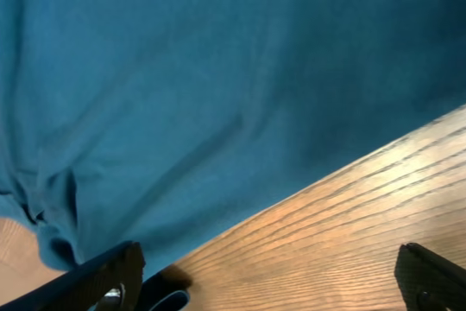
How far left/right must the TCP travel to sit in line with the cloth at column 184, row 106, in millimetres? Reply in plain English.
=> The side-to-side move that centers the gripper on the cloth at column 184, row 106 is 64mm left.
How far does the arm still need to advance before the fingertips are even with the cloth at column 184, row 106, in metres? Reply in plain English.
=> Along the gripper's pointing direction, the cloth at column 184, row 106 lies ahead of the fingertips by 0.131m.
